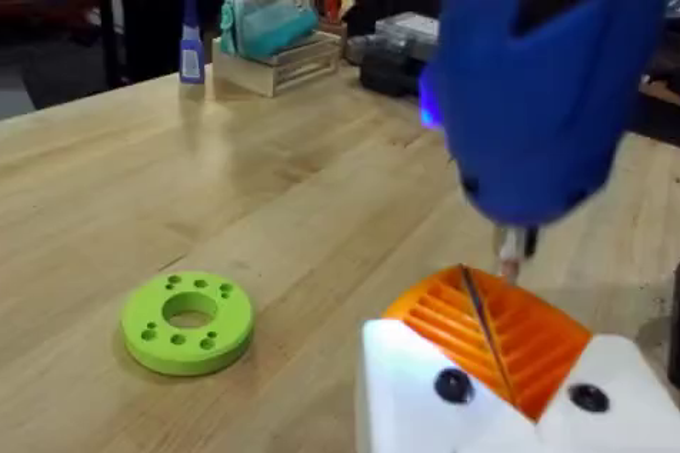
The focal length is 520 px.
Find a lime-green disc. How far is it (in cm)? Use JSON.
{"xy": [180, 350], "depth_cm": 33.4}
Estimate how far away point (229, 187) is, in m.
0.541
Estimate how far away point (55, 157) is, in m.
0.537
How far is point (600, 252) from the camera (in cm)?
54.6
